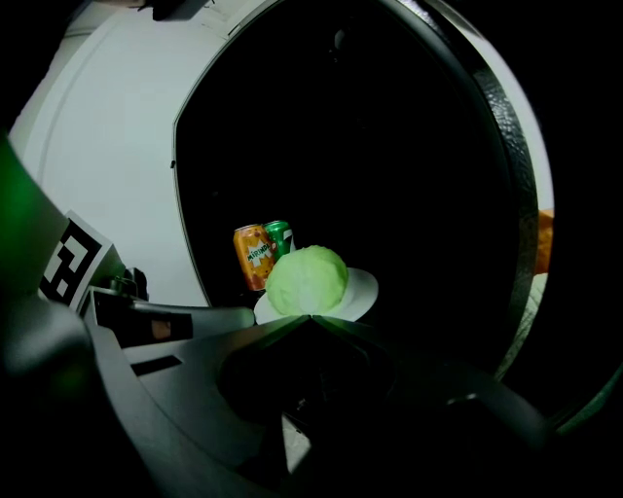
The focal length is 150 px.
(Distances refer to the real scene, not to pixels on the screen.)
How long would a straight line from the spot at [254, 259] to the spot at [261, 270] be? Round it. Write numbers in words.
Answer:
two centimetres
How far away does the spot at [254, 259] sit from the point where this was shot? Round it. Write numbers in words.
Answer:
twenty-three centimetres
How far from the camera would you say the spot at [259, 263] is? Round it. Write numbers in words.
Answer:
twenty-three centimetres
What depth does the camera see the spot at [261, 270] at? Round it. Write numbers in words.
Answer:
twenty-three centimetres
